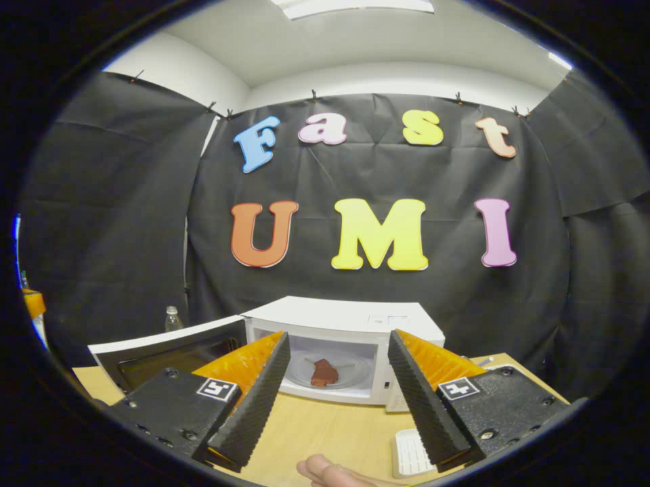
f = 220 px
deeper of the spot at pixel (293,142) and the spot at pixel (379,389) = the spot at pixel (293,142)
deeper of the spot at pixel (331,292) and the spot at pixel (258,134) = the spot at pixel (258,134)
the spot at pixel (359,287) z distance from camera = 80.1cm
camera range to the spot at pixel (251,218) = 88.8cm
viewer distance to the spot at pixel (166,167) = 85.8cm
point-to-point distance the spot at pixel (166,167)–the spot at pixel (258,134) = 54.1cm
